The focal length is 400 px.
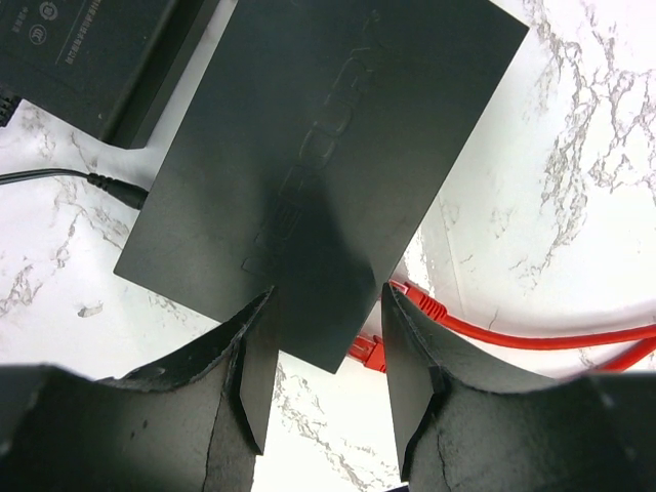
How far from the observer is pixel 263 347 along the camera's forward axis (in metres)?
0.111

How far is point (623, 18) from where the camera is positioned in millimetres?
178

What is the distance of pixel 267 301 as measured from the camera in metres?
0.126

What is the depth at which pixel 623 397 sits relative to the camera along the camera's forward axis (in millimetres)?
33

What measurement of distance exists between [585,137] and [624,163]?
0.96 inches

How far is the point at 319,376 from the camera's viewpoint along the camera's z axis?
0.652 ft

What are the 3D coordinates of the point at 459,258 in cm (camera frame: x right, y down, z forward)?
(6.0, 0.5, 19.3)

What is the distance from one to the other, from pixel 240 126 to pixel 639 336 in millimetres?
217

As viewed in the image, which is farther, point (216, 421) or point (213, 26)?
point (213, 26)

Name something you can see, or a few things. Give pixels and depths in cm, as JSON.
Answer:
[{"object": "marble counter", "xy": [573, 154], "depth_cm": 18.8}, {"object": "red plug", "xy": [368, 352], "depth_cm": 18.1}, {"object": "switch", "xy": [318, 174], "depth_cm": 15.5}]

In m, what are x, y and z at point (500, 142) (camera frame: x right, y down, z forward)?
(0.077, -0.048, 0.184)

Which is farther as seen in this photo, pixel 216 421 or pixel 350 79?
pixel 350 79

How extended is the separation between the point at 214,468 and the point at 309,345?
0.319 feet

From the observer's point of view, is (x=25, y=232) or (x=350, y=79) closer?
(x=350, y=79)

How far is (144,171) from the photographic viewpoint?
0.173 meters

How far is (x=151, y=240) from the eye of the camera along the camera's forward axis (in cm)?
15.4

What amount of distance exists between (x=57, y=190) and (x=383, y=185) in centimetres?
13.9

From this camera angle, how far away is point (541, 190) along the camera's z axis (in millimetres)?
190
